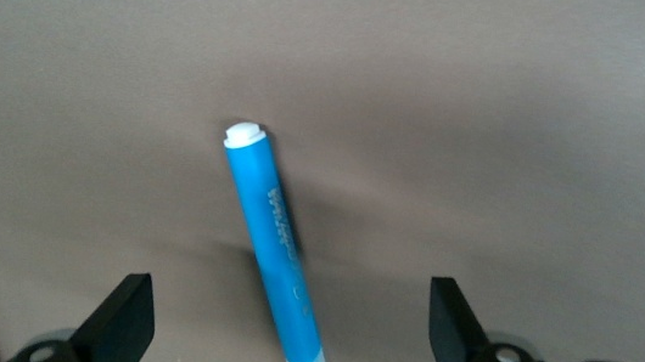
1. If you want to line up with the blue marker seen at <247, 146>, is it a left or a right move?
Left
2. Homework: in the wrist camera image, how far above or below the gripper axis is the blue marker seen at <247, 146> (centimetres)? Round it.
5 centimeters up
